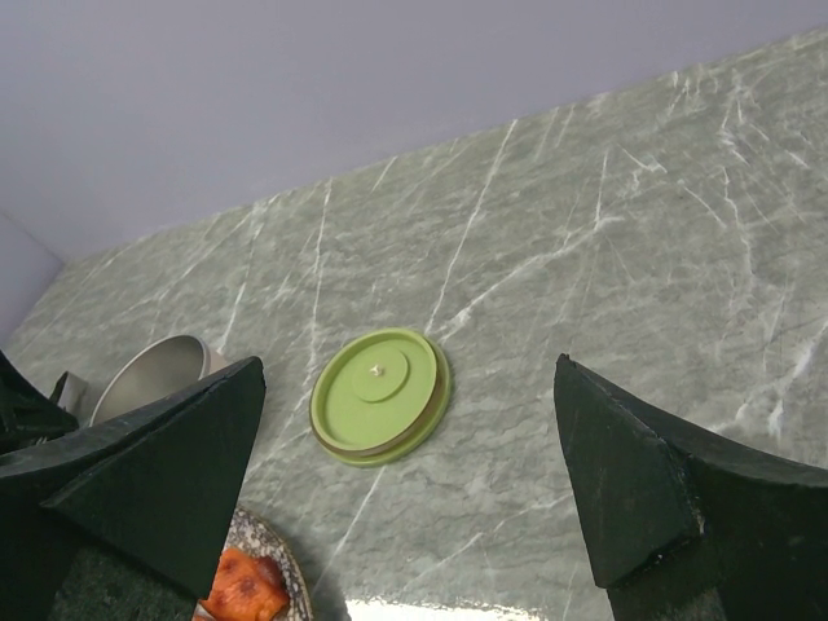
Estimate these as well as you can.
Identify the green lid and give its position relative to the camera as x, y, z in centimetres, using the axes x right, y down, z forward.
(-3.2, 6.4, 37.5)
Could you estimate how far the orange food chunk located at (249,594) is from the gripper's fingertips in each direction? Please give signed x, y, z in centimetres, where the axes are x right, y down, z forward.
(-9.9, 15.2, 15.1)
